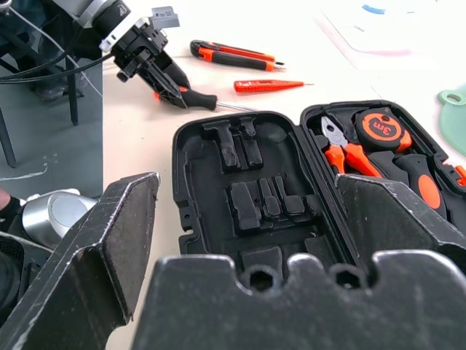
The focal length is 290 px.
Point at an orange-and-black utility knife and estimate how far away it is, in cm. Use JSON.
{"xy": [214, 52], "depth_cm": 44.8}
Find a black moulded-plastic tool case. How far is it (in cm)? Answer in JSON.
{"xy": [259, 200], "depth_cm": 28.3}
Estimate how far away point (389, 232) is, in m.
0.071
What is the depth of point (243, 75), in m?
0.445
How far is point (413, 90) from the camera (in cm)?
43.5
